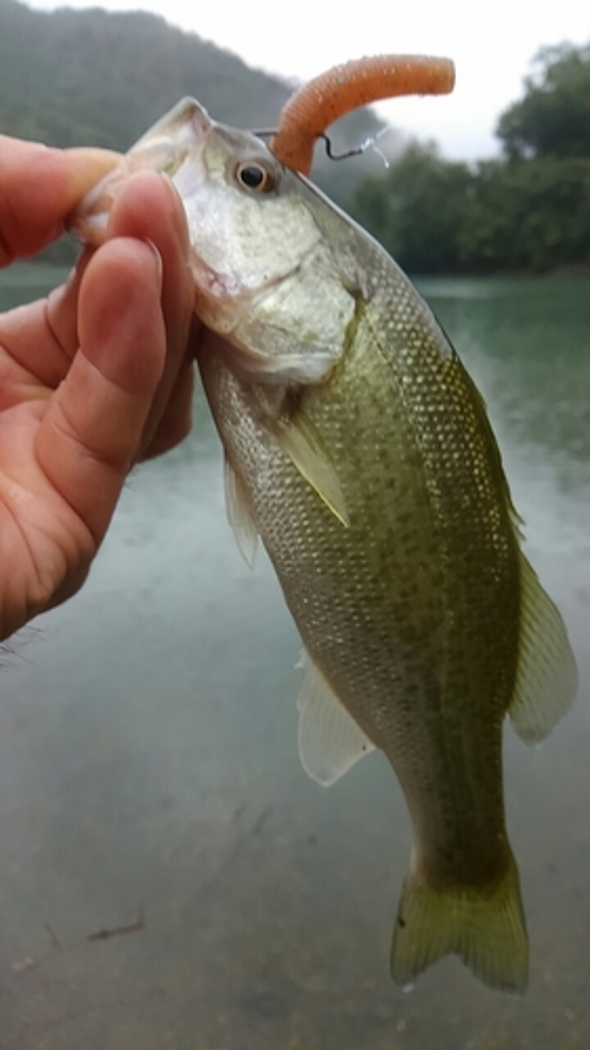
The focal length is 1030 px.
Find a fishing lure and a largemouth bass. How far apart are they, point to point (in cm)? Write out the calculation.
Fishing lure: pixel (351, 97), depth ≈ 25.0 cm
Largemouth bass: pixel (372, 521), depth ≈ 25.4 cm
Gap across the image ≈ 10.3 cm
Depth gap = 25.4 − 25.0 = 0.4 cm
Straight-line distance = √(gap across the image² + depth gap²) = √(10.3² + 0.4²) = 10.3 cm
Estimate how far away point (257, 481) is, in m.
0.256
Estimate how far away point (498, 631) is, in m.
0.270
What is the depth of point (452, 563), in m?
0.260
